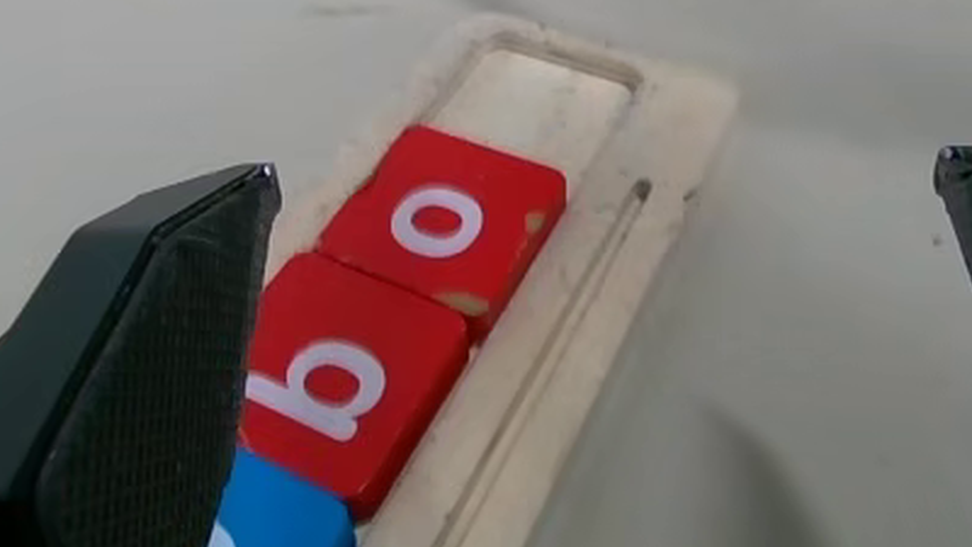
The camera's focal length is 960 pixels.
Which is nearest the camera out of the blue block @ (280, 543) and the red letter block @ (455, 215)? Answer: The blue block is nearer the lens.
